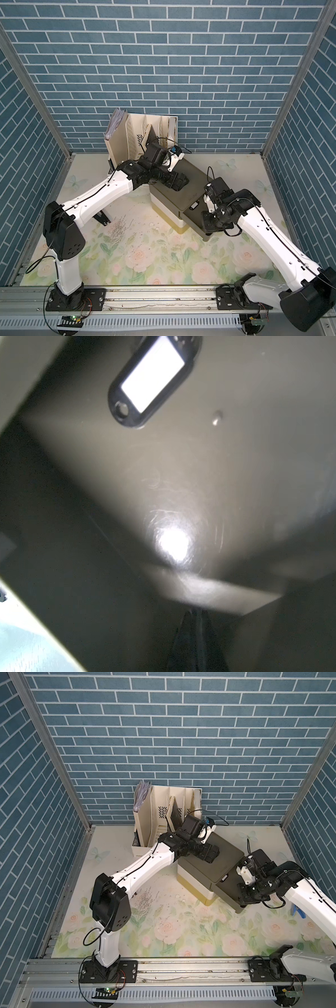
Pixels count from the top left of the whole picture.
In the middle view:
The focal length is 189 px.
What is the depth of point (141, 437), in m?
0.085
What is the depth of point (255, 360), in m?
0.070
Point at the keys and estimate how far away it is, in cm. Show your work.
Pixel: (153, 379)
Endpoints: (130, 358), (175, 390)
Apparent size = √((175 − 130)² + (390 − 358)²) = 55 px
Actual size ≈ 2.0 cm
Distance = focal length × actual size ÷ apparent size = 189 × 2.0 ÷ 55 = 6.9 cm
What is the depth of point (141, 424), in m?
0.079
